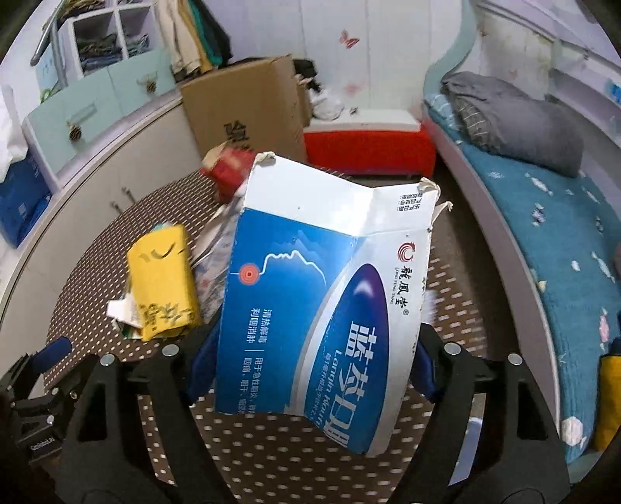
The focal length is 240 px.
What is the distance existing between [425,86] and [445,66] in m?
0.213

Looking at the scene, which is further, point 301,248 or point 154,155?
point 154,155

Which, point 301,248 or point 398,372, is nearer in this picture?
point 398,372

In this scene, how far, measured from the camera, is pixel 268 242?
86 millimetres

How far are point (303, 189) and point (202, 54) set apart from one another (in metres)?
1.245

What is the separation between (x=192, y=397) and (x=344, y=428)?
6.1 cm

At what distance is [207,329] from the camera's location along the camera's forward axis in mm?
86

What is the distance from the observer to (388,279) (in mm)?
83

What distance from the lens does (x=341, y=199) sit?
9.7 centimetres

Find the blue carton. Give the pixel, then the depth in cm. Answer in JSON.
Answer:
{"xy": [322, 302], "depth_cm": 9.6}

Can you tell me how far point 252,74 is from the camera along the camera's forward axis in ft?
2.355

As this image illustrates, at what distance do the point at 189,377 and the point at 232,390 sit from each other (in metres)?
0.026

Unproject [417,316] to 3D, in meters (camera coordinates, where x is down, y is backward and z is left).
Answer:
(0.025, -0.070, -0.034)

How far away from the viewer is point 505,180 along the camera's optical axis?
71.7 centimetres

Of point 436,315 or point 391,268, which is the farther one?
point 436,315

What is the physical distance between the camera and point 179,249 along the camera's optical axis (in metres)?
0.162

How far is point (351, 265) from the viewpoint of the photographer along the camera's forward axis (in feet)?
0.319

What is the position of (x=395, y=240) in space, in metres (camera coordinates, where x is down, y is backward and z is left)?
(0.001, -0.085, -0.030)
